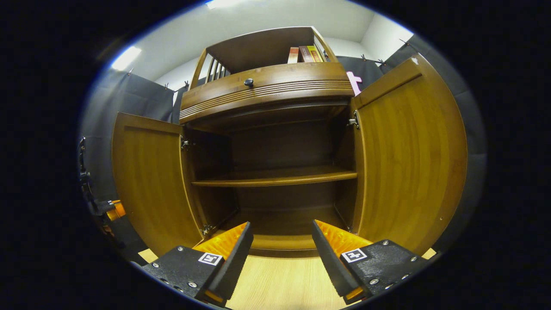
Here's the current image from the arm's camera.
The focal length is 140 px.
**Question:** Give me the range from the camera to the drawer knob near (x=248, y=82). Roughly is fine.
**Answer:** 33 cm

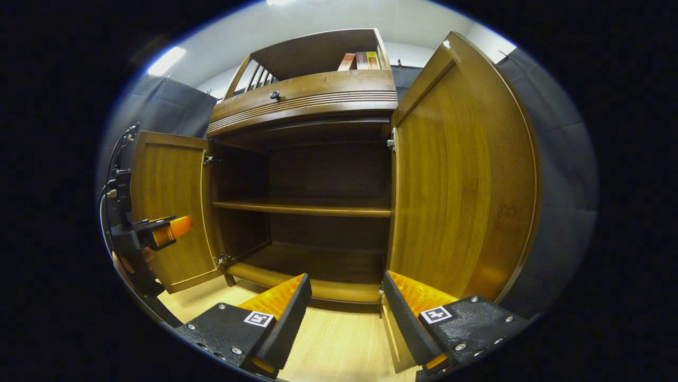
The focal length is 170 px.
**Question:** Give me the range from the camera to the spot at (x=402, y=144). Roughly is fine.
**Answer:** 27 cm

